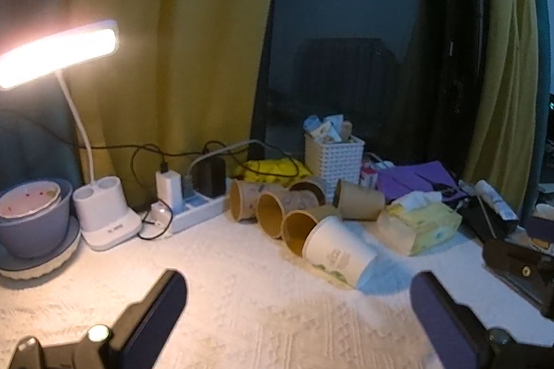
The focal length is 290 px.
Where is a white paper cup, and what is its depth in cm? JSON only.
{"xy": [334, 249], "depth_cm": 35.6}
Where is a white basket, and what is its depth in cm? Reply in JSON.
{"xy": [331, 161], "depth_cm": 57.5}
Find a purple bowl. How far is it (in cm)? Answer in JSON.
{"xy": [52, 223], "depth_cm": 29.6}
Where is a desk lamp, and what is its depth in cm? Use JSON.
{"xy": [107, 221], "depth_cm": 40.6}
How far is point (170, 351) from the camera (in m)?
0.25
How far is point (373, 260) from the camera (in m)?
0.35
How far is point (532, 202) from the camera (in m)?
0.90
